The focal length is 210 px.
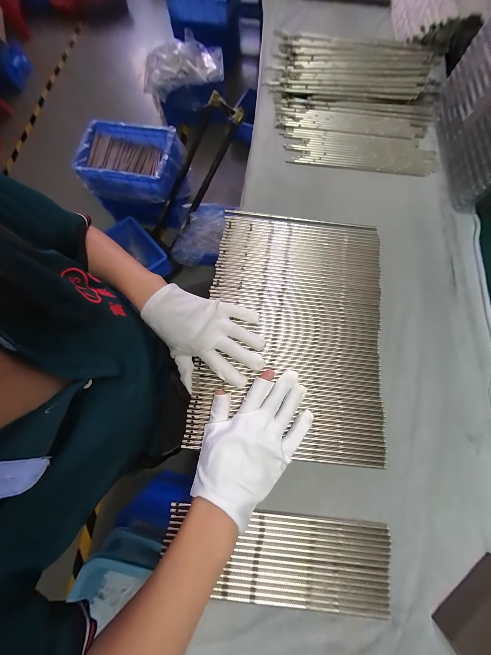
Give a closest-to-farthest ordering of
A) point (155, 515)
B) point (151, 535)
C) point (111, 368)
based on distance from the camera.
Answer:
point (111, 368)
point (151, 535)
point (155, 515)

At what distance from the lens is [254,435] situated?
0.239 meters

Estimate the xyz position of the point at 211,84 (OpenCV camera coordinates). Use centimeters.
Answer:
(-17.5, -124.0, 108.5)

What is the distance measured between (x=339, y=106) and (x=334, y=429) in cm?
57.3

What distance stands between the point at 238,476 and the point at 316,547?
0.134m

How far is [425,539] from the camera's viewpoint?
9.63 inches

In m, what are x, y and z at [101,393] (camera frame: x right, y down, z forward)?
(-0.147, 0.068, 0.218)

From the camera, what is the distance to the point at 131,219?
975mm

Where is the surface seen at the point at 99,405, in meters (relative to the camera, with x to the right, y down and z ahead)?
(-0.146, 0.078, 0.213)

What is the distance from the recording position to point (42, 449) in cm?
14.8

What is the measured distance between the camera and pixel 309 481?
0.263 metres

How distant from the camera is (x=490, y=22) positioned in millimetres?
328

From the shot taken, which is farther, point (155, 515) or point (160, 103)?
point (160, 103)

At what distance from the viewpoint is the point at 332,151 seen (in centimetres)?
39.7

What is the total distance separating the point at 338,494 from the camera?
10.22 inches

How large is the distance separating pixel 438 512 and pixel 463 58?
0.726m

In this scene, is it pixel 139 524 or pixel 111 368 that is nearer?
pixel 111 368

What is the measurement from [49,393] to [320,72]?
65.7 cm

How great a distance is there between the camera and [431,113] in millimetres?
420

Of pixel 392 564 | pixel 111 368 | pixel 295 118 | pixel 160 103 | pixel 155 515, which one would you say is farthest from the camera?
pixel 160 103

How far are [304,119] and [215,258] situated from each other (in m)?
0.713

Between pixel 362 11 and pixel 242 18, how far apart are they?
1602 millimetres

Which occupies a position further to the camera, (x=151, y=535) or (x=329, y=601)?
(x=151, y=535)
